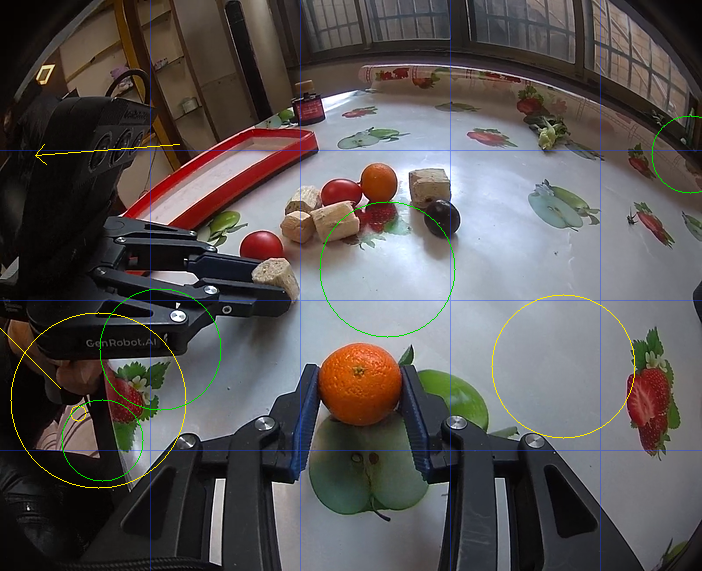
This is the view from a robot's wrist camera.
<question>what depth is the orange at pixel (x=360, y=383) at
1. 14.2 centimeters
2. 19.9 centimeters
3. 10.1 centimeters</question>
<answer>3. 10.1 centimeters</answer>
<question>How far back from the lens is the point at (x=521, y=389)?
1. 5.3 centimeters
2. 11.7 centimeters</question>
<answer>2. 11.7 centimeters</answer>
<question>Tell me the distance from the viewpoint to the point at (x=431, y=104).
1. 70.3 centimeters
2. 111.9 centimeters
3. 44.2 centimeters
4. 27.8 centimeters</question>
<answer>3. 44.2 centimeters</answer>
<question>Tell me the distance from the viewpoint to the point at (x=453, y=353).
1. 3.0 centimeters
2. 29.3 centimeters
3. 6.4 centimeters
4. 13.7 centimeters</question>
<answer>4. 13.7 centimeters</answer>
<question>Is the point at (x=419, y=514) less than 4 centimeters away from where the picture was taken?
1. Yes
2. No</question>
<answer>2. No</answer>
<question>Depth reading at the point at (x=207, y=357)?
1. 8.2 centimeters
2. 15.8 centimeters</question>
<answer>2. 15.8 centimeters</answer>
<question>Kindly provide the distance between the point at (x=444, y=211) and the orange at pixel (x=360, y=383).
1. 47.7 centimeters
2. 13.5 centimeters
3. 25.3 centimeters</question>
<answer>2. 13.5 centimeters</answer>
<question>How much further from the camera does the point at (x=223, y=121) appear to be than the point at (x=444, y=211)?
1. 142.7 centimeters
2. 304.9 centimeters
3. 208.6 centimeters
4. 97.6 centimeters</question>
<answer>1. 142.7 centimeters</answer>
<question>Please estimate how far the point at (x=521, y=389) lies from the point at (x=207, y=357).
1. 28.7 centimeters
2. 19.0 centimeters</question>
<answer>2. 19.0 centimeters</answer>
